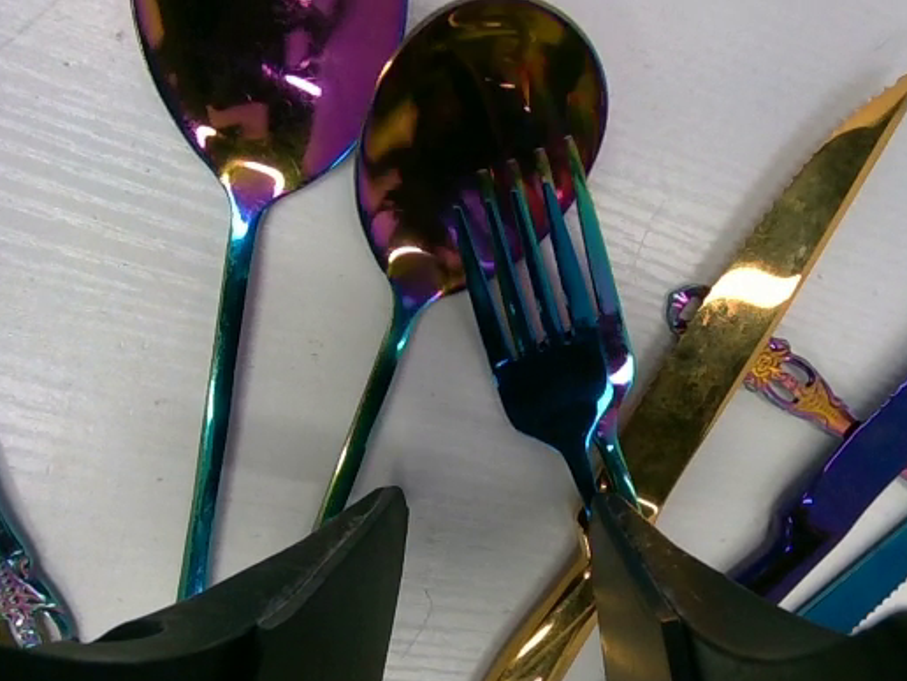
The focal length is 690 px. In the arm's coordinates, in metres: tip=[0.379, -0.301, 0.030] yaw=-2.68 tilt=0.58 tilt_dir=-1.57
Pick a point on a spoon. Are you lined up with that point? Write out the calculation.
Spoon: pixel (266, 76)
Where the gripper would land: (490, 491)
Gap right in the image: about -0.037 m
Gap up in the image: about 0.082 m
Image right, in the arm's axes = (cos(yaw), sin(yaw)) = (cos(-2.68), sin(-2.68)) = (-0.895, -0.445)
Image up, in the arm's axes = (-sin(yaw), cos(yaw)) = (0.445, -0.895)
Move = gap right * image right + gap up * image up = -0.037 * (-0.895, -0.445) + 0.082 * (0.445, -0.895) = (0.070, -0.057) m
Target = tip + move = (0.379, -0.301) + (0.070, -0.057) = (0.449, -0.358) m
Length of the move = sqrt(0.070^2 + (-0.057)^2) = 0.090 m
Lined up (within 0.02 m)? 0.090 >= 0.02, so no
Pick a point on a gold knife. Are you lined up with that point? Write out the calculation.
Gold knife: pixel (733, 322)
Where the gripper would land: (490, 491)
Gap right in the image: about 0.053 m
Gap up in the image: about 0.037 m
Image right, in the arm's axes = (cos(yaw), sin(yaw)) = (cos(-2.68), sin(-2.68)) = (-0.895, -0.445)
Image up, in the arm's axes = (-sin(yaw), cos(yaw)) = (0.445, -0.895)
Move = gap right * image right + gap up * image up = 0.053 * (-0.895, -0.445) + 0.037 * (0.445, -0.895) = (-0.031, -0.057) m
Target = tip + move = (0.379, -0.301) + (-0.031, -0.057) = (0.348, -0.358) m
Length of the move = sqrt((-0.031)^2 + (-0.057)^2) = 0.065 m
Lined up (within 0.02 m)? 0.065 >= 0.02, so no
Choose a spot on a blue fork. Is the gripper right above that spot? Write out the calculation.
Blue fork: pixel (566, 379)
Where the gripper would land: (490, 491)
Gap right in the image: about 0.013 m
Gap up in the image: about 0.029 m
Image right, in the arm's axes = (cos(yaw), sin(yaw)) = (cos(-2.68), sin(-2.68)) = (-0.895, -0.445)
Image up, in the arm's axes = (-sin(yaw), cos(yaw)) = (0.445, -0.895)
Move = gap right * image right + gap up * image up = 0.013 * (-0.895, -0.445) + 0.029 * (0.445, -0.895) = (0.001, -0.032) m
Target = tip + move = (0.379, -0.301) + (0.001, -0.032) = (0.380, -0.333) m
Length of the move = sqrt(0.001^2 + (-0.032)^2) = 0.032 m
Lined up (within 0.02 m)? 0.032 >= 0.02, so no
